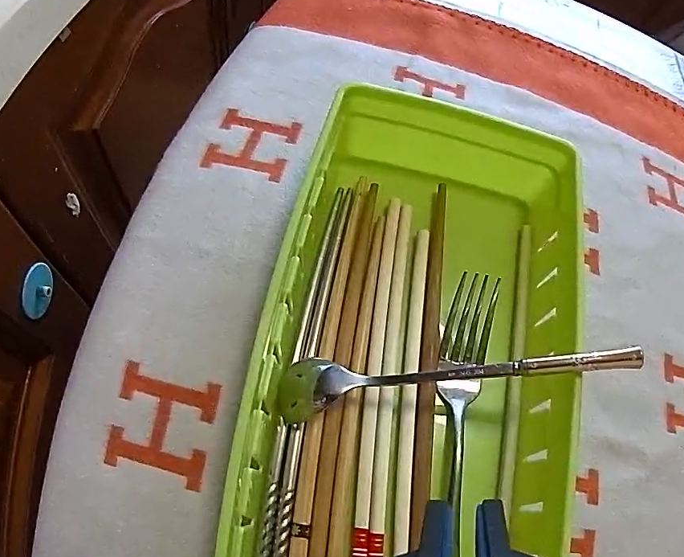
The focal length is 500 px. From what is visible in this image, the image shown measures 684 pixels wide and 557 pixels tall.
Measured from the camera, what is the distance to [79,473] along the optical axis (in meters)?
0.180

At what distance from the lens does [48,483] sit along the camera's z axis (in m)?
0.178

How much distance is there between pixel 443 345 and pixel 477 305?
1.05 inches

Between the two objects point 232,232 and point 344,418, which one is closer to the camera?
point 344,418

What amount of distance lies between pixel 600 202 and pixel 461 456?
177 millimetres

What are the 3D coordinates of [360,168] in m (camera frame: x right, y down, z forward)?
(0.008, -0.057, 0.252)

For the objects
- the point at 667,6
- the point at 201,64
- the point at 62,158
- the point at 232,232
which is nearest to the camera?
the point at 232,232

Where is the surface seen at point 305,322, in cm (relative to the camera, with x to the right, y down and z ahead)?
(-1.5, 1.8, 20.8)

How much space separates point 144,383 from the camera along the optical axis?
19.9 cm

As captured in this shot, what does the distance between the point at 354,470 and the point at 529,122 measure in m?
0.232

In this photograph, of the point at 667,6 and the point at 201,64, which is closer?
the point at 201,64

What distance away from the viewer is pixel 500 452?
7.54 inches

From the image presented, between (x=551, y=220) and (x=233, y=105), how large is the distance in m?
0.185

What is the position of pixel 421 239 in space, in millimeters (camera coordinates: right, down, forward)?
(36, -19, 228)

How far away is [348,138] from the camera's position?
0.797 feet

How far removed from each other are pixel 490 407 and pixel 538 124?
0.618ft

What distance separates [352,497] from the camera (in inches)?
7.02

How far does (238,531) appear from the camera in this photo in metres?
0.145

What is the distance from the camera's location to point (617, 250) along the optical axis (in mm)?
249

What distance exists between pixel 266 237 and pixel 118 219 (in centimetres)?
23.8

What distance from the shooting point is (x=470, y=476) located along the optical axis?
0.187 metres

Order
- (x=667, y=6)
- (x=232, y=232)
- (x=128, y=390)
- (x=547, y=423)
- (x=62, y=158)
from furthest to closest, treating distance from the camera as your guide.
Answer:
(x=667, y=6) > (x=62, y=158) > (x=232, y=232) > (x=128, y=390) > (x=547, y=423)

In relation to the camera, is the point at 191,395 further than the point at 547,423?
Yes
